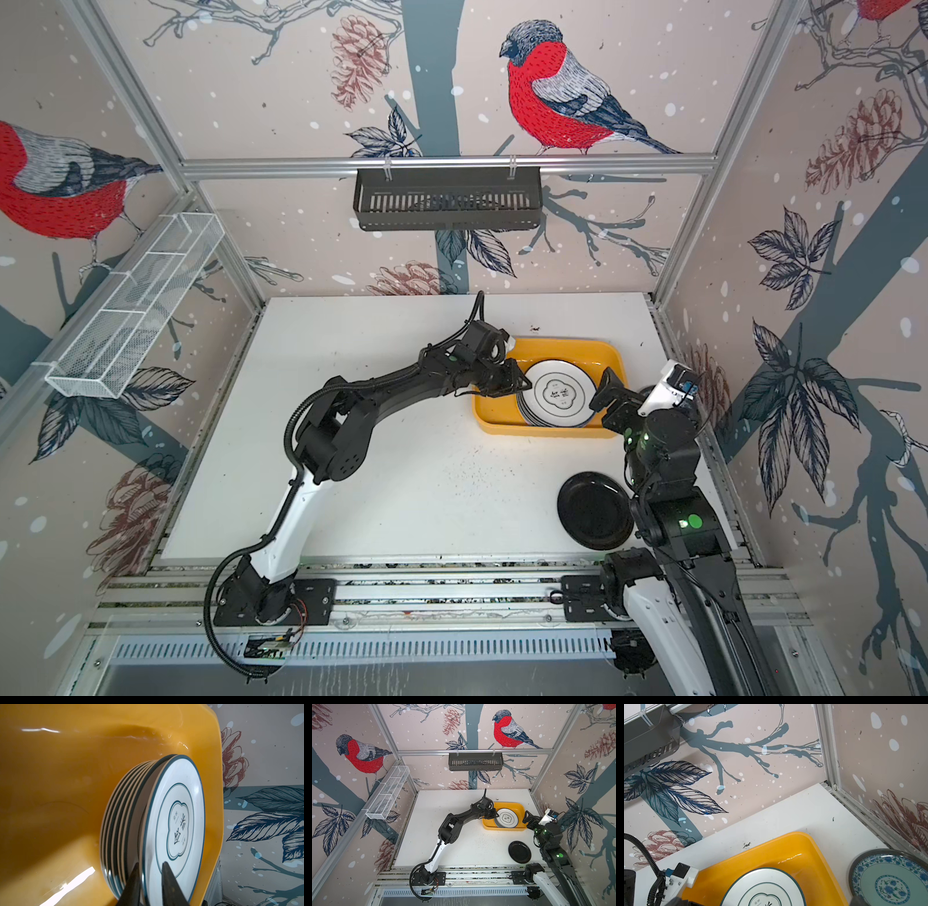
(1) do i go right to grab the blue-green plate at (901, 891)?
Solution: Yes.
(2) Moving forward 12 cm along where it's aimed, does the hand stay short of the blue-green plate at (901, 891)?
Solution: Yes.
